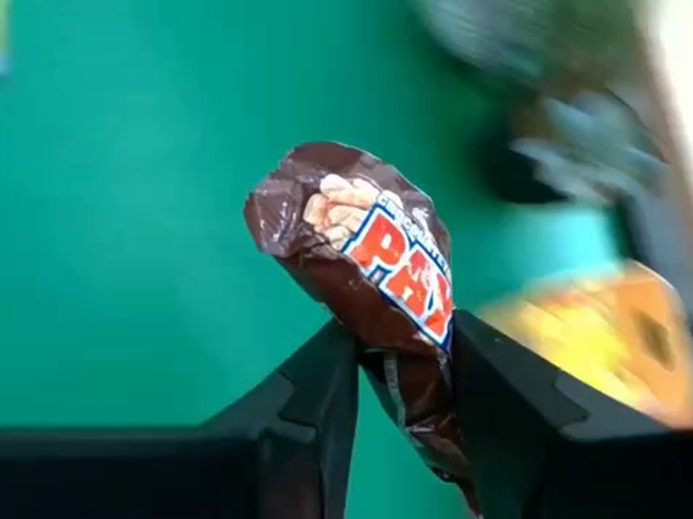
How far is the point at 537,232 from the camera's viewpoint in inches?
14.16

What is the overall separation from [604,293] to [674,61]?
0.373m

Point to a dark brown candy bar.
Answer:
[374,245]

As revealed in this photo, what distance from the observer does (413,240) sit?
0.090 metres

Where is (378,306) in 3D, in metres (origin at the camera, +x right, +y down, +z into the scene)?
(0.006, 0.008, 0.083)

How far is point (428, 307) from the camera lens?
8.8 cm

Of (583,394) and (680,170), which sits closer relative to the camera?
(583,394)

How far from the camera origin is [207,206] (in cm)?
24.0

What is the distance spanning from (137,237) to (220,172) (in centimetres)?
5.4

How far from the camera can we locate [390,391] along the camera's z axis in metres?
0.094

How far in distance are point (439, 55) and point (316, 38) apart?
0.339 feet

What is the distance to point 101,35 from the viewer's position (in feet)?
0.758

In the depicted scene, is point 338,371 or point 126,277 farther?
point 126,277

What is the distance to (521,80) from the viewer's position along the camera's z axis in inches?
11.47

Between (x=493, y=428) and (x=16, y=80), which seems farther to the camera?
(x=16, y=80)

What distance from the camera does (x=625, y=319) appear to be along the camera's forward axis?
1.034 ft

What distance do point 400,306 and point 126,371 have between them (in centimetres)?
16.7

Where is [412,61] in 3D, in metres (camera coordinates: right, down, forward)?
(0.047, -0.141, 0.331)
